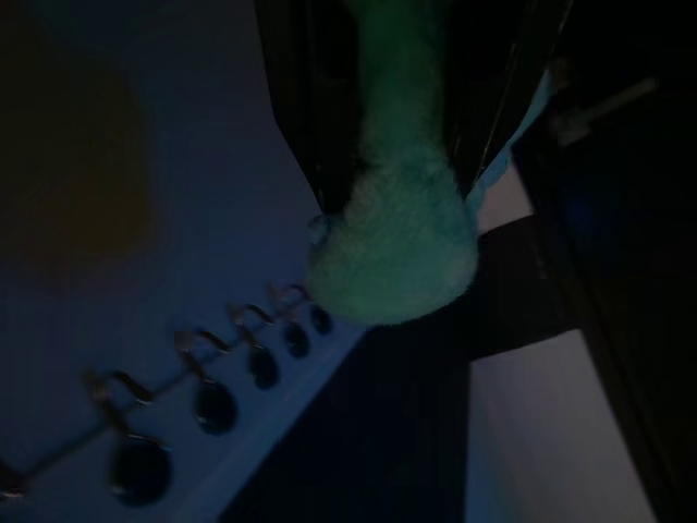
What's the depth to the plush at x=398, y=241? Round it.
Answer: 8 cm.
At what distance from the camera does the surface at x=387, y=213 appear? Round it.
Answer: 8 cm.
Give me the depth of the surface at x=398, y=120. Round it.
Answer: 7 cm.
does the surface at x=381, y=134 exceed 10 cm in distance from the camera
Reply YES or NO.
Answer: NO.
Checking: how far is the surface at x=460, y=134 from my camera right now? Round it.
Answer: 8 cm.
